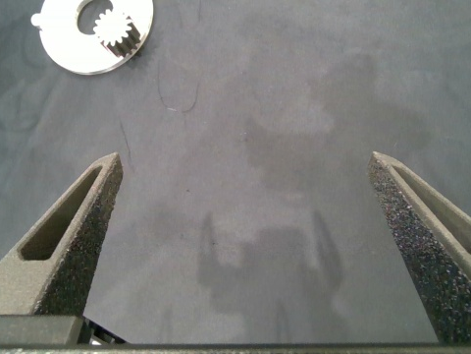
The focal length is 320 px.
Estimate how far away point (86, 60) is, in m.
0.346
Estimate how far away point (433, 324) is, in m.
0.086
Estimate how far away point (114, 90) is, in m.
0.347
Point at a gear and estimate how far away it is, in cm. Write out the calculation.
Pixel: (116, 30)
Edge pixels: (102, 43), (132, 22)
Size in the image = sqrt((132 - 102)^2 + (43 - 22)^2) = 37 px
True size ≈ 3.6 cm
Distance = focal length * true size / size in the image = 320 * 3.6 / 37 = 31.1 cm
